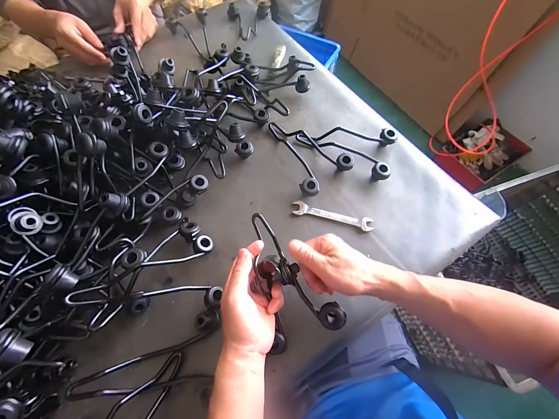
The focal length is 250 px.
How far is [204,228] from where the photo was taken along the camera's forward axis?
1.491ft

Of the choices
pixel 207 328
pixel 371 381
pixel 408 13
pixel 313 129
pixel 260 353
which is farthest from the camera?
pixel 408 13

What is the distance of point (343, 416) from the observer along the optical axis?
37.3 centimetres

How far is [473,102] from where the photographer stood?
50.12 inches

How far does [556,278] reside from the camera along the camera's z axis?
1.07 meters

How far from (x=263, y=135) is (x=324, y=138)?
0.13 m

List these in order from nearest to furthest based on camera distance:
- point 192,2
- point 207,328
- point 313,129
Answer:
point 207,328
point 313,129
point 192,2

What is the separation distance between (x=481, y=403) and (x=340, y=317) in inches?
44.38

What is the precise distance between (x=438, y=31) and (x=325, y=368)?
5.147ft

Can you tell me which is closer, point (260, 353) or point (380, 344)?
point (260, 353)

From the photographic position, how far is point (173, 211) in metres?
0.45

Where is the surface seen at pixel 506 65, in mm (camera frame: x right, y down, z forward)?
(1186, -753, 1325)

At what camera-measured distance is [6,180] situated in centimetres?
34.7

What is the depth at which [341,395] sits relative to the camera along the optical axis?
412mm

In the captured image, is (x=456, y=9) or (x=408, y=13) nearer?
(x=456, y=9)

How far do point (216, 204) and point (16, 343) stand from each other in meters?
0.30

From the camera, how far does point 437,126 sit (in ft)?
4.78

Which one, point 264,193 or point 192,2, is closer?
point 264,193

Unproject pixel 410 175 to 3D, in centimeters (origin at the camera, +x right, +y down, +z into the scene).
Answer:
(25.7, -6.6, 49.5)

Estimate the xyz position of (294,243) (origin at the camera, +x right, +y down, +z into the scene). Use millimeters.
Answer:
(20, 44, 333)

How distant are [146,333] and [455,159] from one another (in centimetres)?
149.9

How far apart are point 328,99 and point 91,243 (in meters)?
0.54

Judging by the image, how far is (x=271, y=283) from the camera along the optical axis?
0.35 meters
